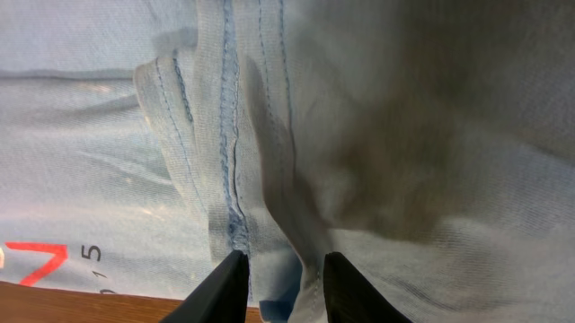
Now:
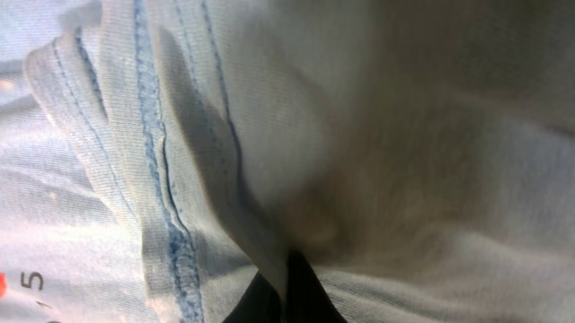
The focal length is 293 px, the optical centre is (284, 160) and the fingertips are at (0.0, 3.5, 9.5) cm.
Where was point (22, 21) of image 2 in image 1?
[122, 40]
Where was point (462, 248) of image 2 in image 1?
[466, 238]
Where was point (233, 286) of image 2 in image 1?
[275, 261]
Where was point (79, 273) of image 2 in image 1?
[133, 248]
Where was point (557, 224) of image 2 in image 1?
[542, 221]
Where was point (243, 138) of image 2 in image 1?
[299, 144]
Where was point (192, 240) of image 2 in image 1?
[247, 223]
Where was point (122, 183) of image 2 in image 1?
[195, 173]
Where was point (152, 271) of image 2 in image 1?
[215, 243]
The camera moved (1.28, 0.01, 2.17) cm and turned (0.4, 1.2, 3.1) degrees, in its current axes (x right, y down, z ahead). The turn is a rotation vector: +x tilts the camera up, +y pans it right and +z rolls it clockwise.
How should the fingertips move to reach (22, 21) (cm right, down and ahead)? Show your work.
Match in image 1: (122, 40)
Lens distortion: small
With the camera's turn undone = (122, 40) rotated by (-0.4, -1.2, -3.1) degrees = (108, 50)
Disparity in x = 108 - 22 = 86 px
Pixels from centre = 108 - 284 = -176 px
Depth = (focal length * move right - pixels from centre * move ahead) / disparity = (293 * 1.28 - (-176) * 2.17) / 86 = (375.04 - (-381.92)) / 86 = 756.96 / 86 = 8.8 cm
Right of the camera = (x - centre x) * depth / focal length = (22 - 284) * 8.8 / 293 = -7.9 cm
Down from the camera = (y - centre y) * depth / focal length = (21 - 160) * 8.8 / 293 = -4.2 cm
Offset = (right, down, depth) - fingertips = (-7.9, -4.2, 8.8) - (0.0, 3.5, 9.5) = (-7.9, -7.7, -0.7) cm
Would closing now pinch that exact spot? no
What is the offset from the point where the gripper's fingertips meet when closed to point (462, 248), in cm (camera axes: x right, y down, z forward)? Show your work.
Match in image 1: (466, 238)
Lens distortion: small
With the camera's turn undone = (466, 238) rotated by (-0.4, -1.2, -3.1) degrees = (462, 229)
Disparity in y = 229 - 248 = -19 px
Pixels from centre = 229 - 160 = 69 px
Depth = (focal length * move down - pixels from centre * move ahead) / disparity = (293 * 0.01 - 69 * 2.17) / (-19) = (2.93 - 149.73) / (-19) = -146.8 / (-19) = 7.7 cm
Right of the camera = (x - centre x) * depth / focal length = (462 - 284) * 7.7 / 293 = 4.7 cm
Down from the camera = (y - centre y) * depth / focal length = (248 - 160) * 7.7 / 293 = 2.3 cm
Offset = (right, down, depth) - fingertips = (4.7, 2.3, 7.7) - (0.0, 3.5, 9.5) = (4.7, -1.2, -1.8) cm
Would closing now pinch that exact spot? maybe
